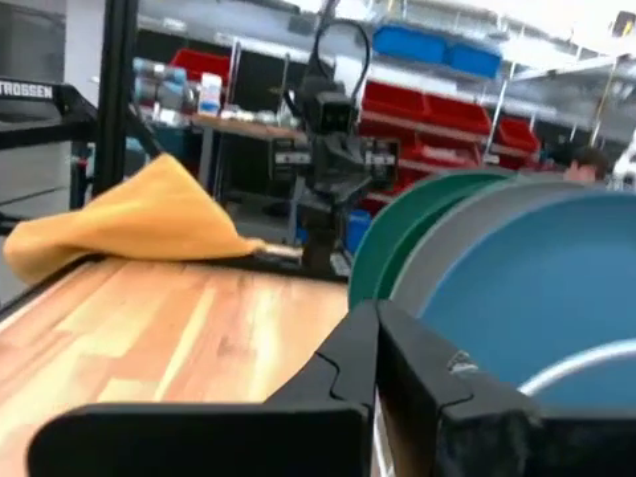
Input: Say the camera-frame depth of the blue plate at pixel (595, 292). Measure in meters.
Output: 0.243 m
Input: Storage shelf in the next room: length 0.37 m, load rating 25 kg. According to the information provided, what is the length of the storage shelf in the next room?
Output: The storage shelf in the next room is 0.37 m long.
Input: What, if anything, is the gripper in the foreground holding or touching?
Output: Apparently the edge of a plate
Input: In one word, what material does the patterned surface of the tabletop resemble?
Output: Wood
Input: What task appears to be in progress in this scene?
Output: A robot appears to be handling plates at a table.
